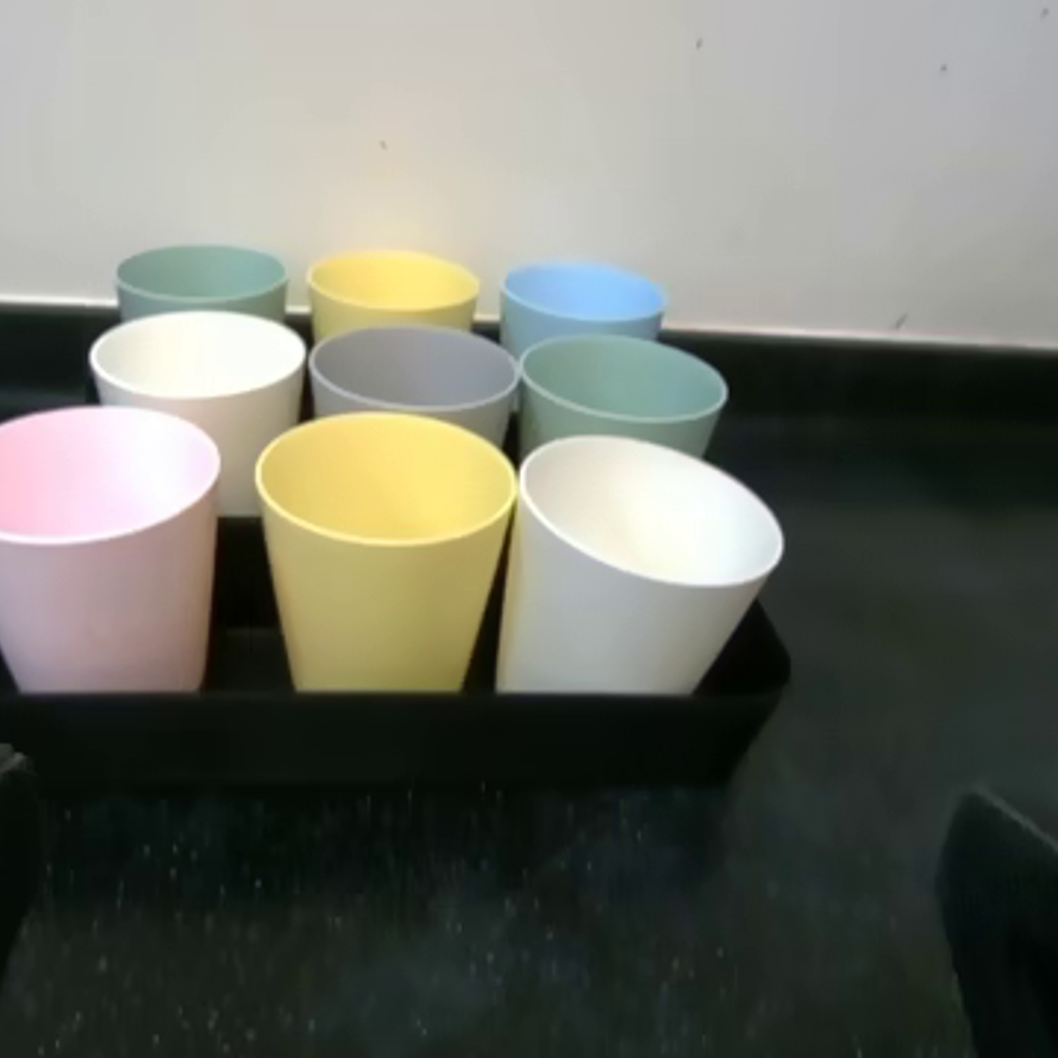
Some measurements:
[request] Could you tell me the width of the yellow cup at (x=386, y=486)?
1) 3.0 cm
2) 6.3 cm
[reply] 2) 6.3 cm
[request] How wide is the slightly white cup at (x=648, y=539) from the gripper's point of view?
1) 3.1 cm
2) 1.5 cm
3) 6.5 cm
[reply] 3) 6.5 cm
[request] Let me know the depth of the slightly white cup at (x=648, y=539).
1) 66.7 cm
2) 146.1 cm
3) 30.5 cm
[reply] 3) 30.5 cm
